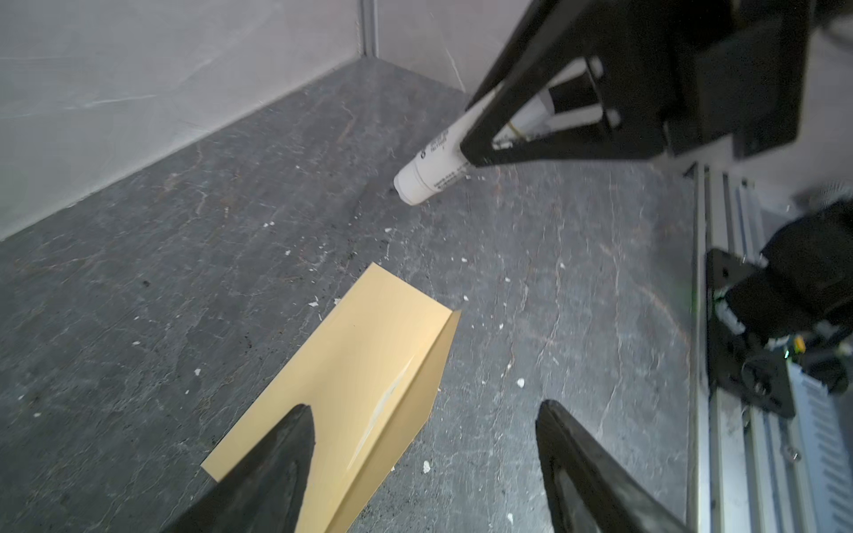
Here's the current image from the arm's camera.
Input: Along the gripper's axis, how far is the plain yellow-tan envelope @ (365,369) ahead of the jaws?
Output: It's 14.6 centimeters.
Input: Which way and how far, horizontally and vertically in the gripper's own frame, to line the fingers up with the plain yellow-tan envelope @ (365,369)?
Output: It's 5.5 centimeters to the left and 13.2 centimeters down in the gripper's frame.
